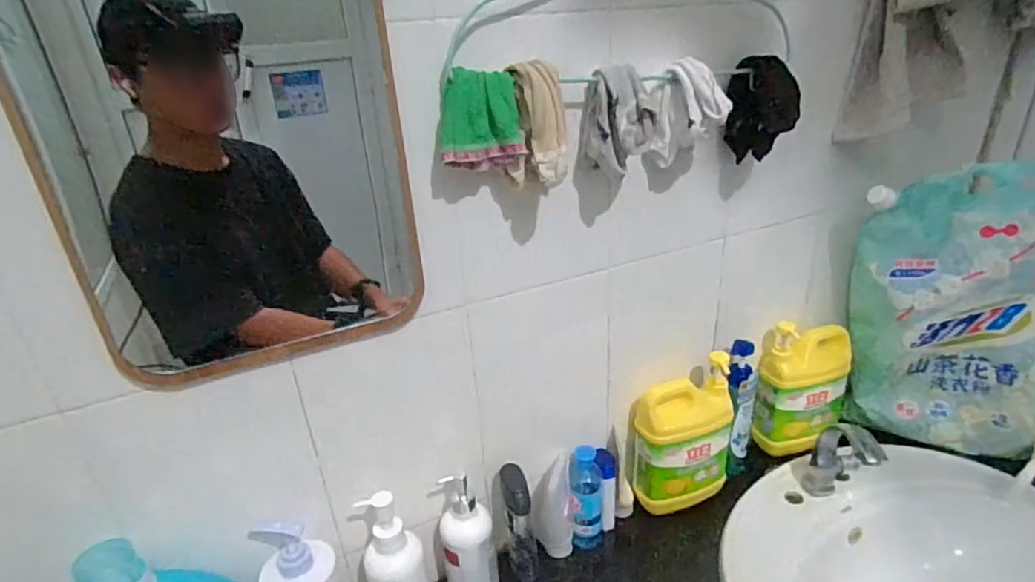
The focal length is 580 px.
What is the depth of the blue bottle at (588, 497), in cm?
84.6
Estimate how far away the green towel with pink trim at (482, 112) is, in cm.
56.9
